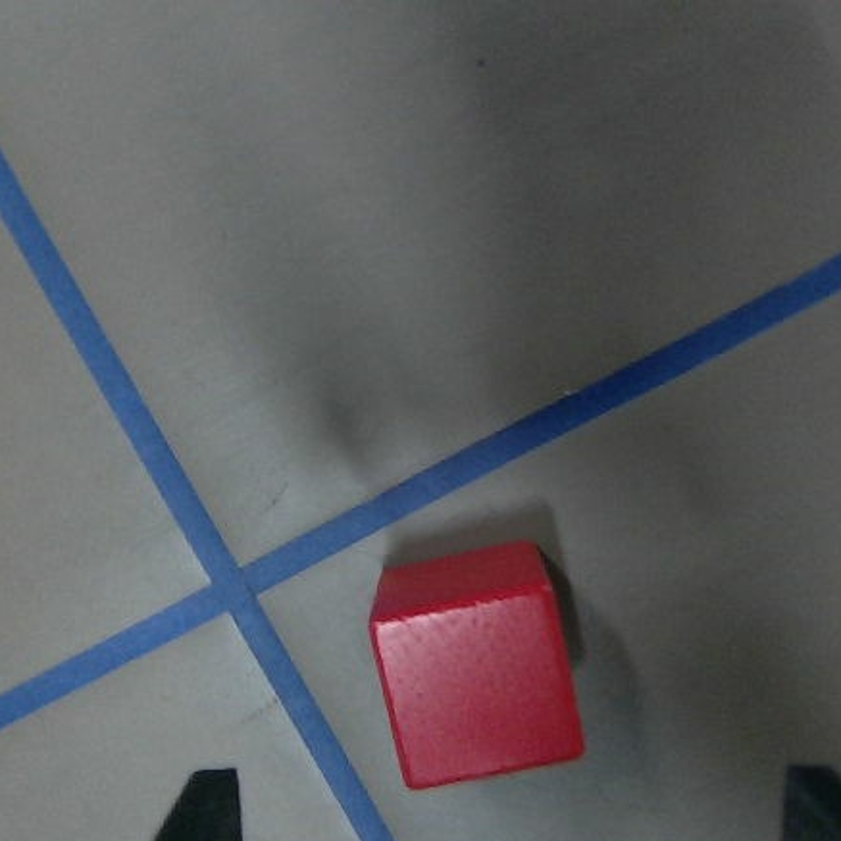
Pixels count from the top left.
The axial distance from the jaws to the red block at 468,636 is 7 centimetres.
